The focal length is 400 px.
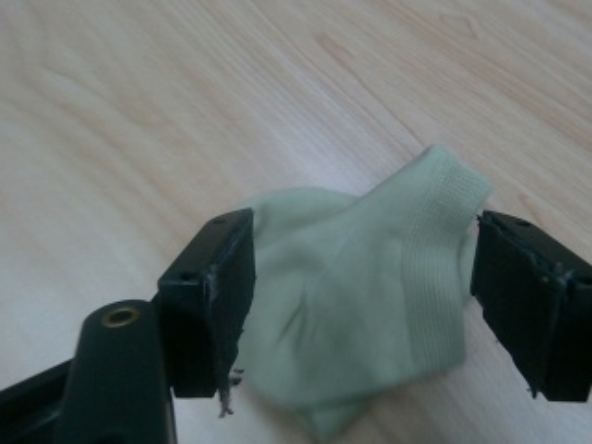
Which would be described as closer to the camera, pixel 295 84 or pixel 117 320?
pixel 117 320

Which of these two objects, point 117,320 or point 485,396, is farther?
point 485,396

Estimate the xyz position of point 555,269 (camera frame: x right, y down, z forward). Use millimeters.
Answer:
(46, 8, 68)

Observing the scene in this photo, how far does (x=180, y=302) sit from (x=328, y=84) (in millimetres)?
139

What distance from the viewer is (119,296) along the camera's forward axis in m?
0.14

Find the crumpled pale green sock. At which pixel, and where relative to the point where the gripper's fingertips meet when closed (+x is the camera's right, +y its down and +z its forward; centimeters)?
[369,306], offset (0.6, 2.0, 1.2)

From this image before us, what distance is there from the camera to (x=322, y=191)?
0.15 metres

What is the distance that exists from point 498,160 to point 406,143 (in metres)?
0.04

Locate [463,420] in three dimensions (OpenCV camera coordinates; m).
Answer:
(0.052, 0.062, 0.122)

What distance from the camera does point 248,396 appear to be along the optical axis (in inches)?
5.06

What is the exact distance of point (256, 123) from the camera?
0.17m

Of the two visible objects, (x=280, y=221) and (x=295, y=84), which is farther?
(x=295, y=84)

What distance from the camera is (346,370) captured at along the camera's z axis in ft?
0.39

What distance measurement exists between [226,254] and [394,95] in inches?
5.09

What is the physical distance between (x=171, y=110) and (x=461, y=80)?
13.1cm

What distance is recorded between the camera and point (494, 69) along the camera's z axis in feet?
0.59

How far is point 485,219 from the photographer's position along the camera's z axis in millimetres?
92

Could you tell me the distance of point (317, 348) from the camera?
12.0 cm
